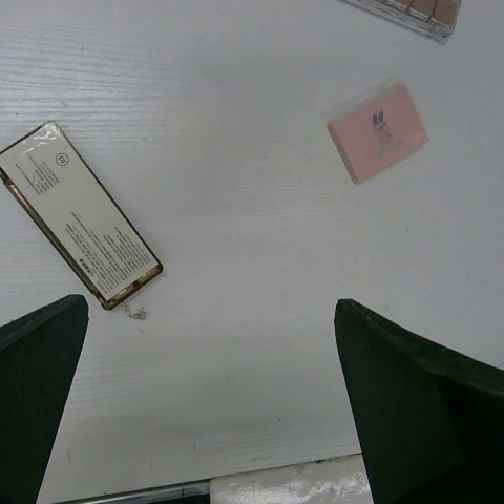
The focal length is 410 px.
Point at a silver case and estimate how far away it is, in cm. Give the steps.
Position in the image: (76, 215)
Endpoints: (19, 138), (134, 293)
Apparent size = √((134 - 19)² + (293 - 138)²) = 193 px
Real size ≈ 12.9 cm
Distance from the camera = focal length · real size / apparent size = 410 · 12.9 / 193 = 27.4 cm
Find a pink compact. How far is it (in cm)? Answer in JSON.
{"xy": [377, 132], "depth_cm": 32.7}
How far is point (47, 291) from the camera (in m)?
0.290
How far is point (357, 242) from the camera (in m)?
0.339
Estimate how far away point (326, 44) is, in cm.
32.1
